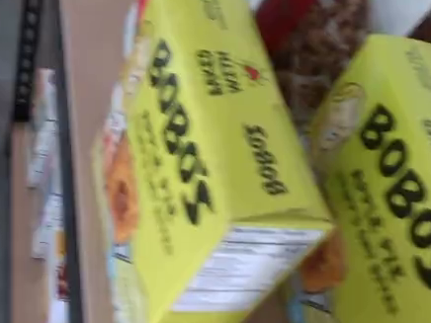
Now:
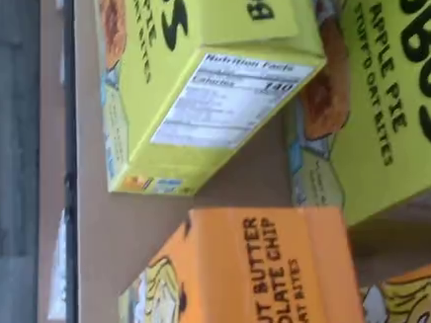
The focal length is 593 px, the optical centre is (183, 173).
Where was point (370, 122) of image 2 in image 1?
[366, 275]
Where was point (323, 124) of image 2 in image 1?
[321, 280]
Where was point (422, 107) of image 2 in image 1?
[416, 257]
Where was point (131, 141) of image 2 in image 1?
[150, 311]
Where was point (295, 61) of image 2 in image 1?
[308, 227]
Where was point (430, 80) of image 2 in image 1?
[419, 233]
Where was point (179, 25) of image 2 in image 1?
[201, 203]
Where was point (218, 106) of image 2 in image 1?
[237, 271]
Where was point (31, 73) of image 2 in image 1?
[2, 250]
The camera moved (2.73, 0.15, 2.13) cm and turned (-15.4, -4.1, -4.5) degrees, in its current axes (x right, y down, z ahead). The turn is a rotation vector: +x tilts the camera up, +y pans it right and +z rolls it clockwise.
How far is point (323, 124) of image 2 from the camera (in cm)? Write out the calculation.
Same point in image 1: (321, 280)
Lens distortion: small
Without the rotation = (321, 280) rotated by (15.4, 4.1, 4.5) degrees = (362, 132)
Parallax in x = 362 − 323 = 39 px
Pixels from centre = 362 − 183 = 179 px
Depth = (focal length × move right − pixels from centre × move ahead) ÷ parallax = (593 × 2.73 − 179 × 2.13) ÷ 39 = (1618.89 − 381.27) ÷ 39 = 1237.62 ÷ 39 = 31.7 cm
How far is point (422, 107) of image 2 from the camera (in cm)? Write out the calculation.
Same point in image 1: (416, 257)
Lens distortion: small
Without the rotation = (416, 257) rotated by (15.4, 4.1, 4.5) degrees = (464, 117)
Parallax in x = 464 − 422 = 42 px
Pixels from centre = 464 − 183 = 281 px
Depth = (focal length × move right − pixels from centre × move ahead) ÷ parallax = (593 × 2.73 − 281 × 2.13) ÷ 42 = (1618.89 − 598.53) ÷ 42 = 1020.36 ÷ 42 = 24.3 cm
